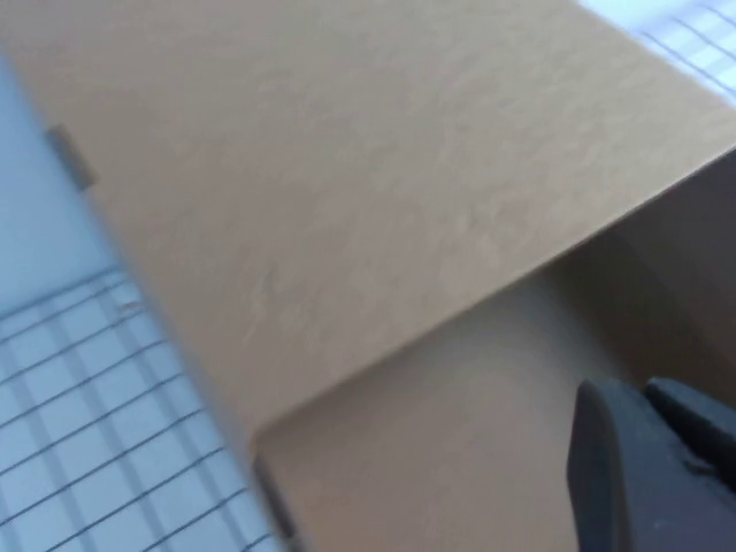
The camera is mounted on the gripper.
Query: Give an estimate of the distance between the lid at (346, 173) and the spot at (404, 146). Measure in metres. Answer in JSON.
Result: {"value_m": 0.032}
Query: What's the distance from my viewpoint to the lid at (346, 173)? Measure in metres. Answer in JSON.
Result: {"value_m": 0.321}
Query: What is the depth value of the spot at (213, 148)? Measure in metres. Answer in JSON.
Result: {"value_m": 0.333}
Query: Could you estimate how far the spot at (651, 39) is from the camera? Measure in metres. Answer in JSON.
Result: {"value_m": 0.797}
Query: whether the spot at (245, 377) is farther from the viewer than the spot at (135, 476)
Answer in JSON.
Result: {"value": false}
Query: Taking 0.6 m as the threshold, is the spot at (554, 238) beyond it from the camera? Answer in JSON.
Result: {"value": false}
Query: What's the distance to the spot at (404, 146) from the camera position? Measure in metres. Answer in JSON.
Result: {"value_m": 0.330}
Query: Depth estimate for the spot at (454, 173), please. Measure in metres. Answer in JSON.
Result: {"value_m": 0.318}
